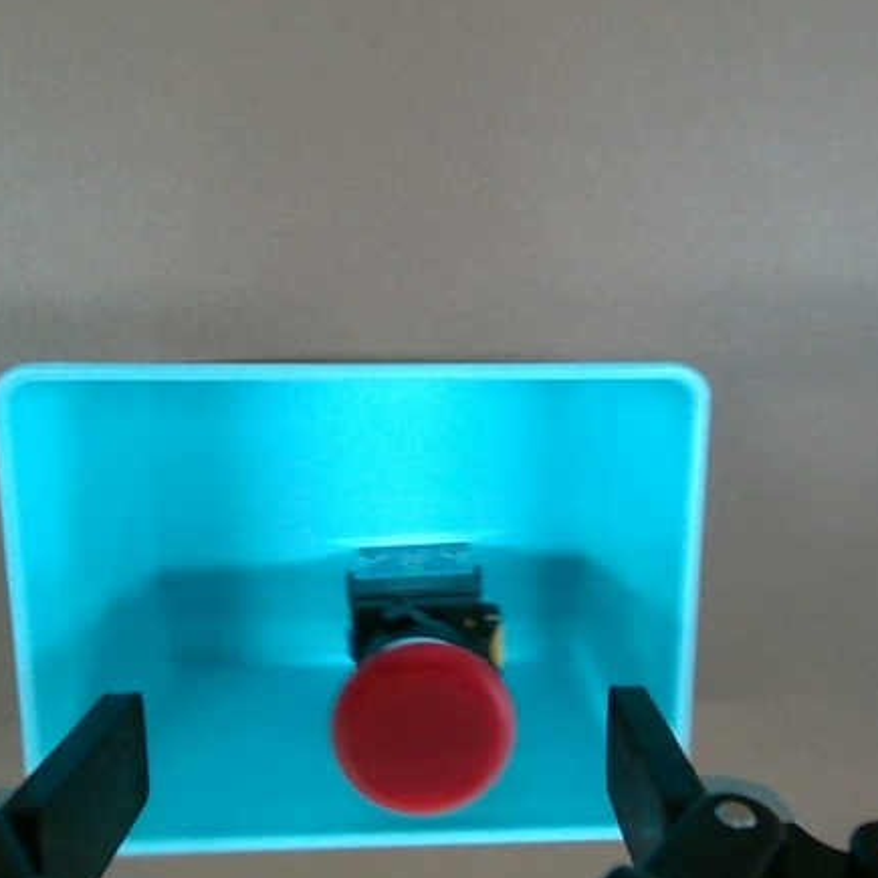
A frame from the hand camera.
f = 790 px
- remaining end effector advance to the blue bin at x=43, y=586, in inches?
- 0.2 in
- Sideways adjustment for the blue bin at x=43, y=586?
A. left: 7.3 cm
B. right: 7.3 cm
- A. left: 7.3 cm
